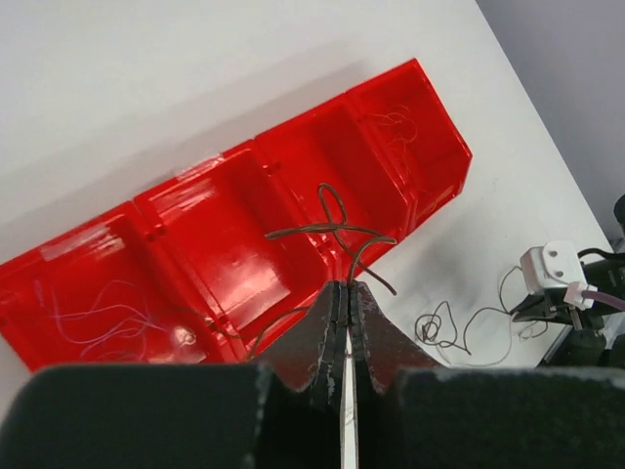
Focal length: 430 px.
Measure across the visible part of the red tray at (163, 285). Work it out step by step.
Actual span ≈ 48.2 cm
Edges: (25, 361), (462, 140)
Span in the image = √((462 − 25)² + (361 − 140)²) = 490 px
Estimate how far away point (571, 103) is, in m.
0.731
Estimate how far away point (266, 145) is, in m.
0.402
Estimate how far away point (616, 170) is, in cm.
74.6
